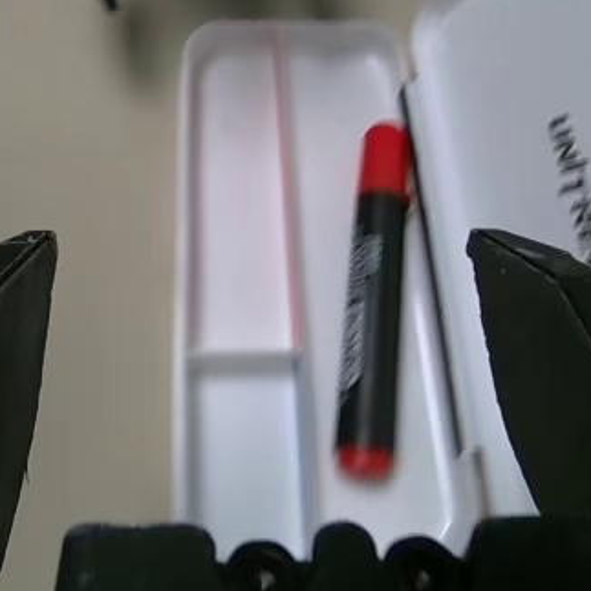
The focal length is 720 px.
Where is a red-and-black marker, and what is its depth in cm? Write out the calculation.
Pixel: (366, 430)
Opposite edges: (348, 299), (399, 302)
Span in pixels = √((399 − 348)² + (302 − 299)²) = 51 px
Actual span ≈ 1.6 cm
Distance from the camera = focal length × actual span / span in pixels = 720 × 1.6 / 51 = 22.6 cm
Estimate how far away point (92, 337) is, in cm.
24.6
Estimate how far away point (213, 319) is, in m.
0.242
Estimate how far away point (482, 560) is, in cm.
6.1
